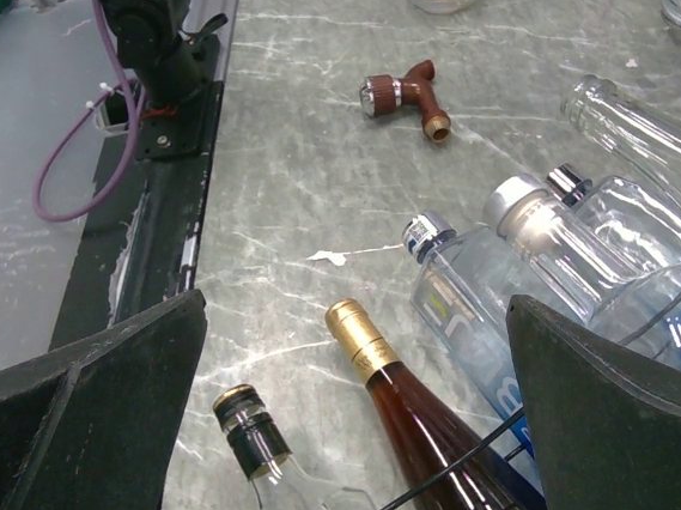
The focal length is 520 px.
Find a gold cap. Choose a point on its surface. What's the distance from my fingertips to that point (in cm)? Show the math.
Where the fingertips would meet: at (353, 307), depth ≈ 14.9 cm
Gold cap: at (369, 351), depth ≈ 34.2 cm
Ahead = object depth - fingertip depth = 34.2 - 14.9 = 19.3 cm
Right of the fingertips ≈ 0.3 cm
Down from the fingertips ≈ 5.3 cm
Straight-line distance = sqrt(ahead^2 + right^2 + down^2) = sqrt(19.3^2 + 0.3^2 + 5.3^2) = 20.0 cm
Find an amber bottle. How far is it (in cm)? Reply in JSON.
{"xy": [481, 501], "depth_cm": 27.5}
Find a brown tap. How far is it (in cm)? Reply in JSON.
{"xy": [387, 91], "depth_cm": 50.4}
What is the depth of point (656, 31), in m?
0.54
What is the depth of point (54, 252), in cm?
49.3
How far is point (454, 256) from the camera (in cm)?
33.0
